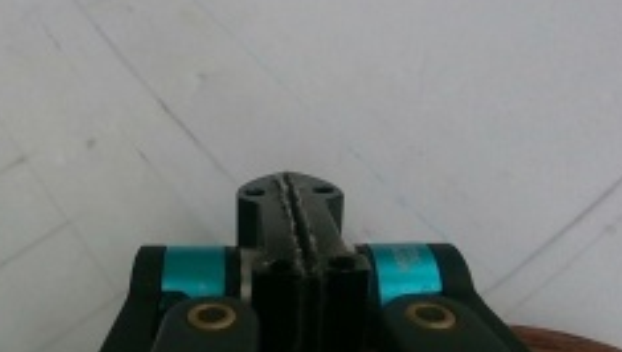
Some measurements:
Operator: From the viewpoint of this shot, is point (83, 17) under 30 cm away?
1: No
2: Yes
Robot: 2
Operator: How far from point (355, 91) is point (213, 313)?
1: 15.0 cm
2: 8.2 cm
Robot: 2
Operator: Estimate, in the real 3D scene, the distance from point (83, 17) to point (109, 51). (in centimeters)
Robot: 1.4 cm.
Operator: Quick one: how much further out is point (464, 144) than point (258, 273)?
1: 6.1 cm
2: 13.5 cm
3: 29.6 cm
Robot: 1
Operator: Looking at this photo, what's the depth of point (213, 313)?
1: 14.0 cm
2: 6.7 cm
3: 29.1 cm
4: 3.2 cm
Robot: 2
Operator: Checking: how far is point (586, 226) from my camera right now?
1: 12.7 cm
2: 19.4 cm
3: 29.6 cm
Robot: 1
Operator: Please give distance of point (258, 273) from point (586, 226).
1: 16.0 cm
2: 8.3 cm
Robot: 2
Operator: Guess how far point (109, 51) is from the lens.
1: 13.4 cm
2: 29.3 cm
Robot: 1
